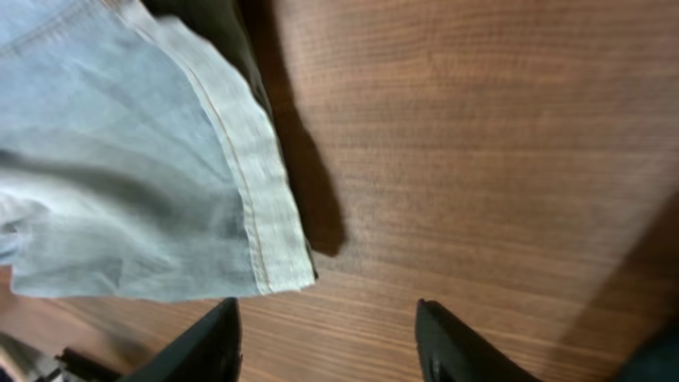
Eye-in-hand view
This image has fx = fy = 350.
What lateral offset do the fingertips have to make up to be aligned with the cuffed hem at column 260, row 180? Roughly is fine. 0.04 m to the left.
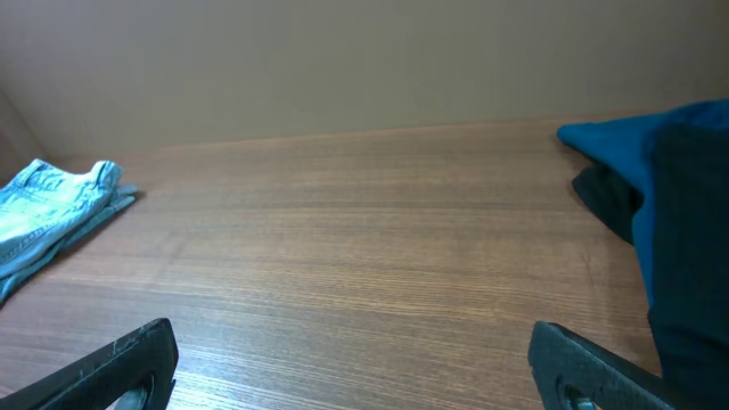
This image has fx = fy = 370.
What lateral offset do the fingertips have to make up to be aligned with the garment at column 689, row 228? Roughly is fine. 0.25 m to the right.
